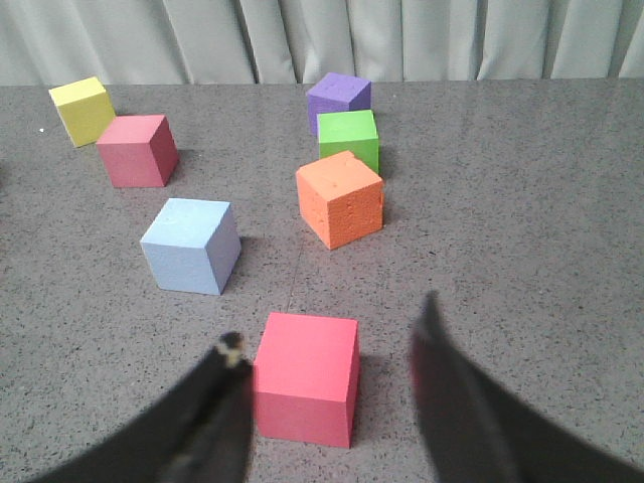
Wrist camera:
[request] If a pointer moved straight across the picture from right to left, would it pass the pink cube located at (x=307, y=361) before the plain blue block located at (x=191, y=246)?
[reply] yes
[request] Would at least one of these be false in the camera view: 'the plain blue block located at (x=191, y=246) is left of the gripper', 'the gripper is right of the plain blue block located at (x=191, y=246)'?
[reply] no
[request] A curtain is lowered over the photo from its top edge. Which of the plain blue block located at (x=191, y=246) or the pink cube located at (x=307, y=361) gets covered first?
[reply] the plain blue block
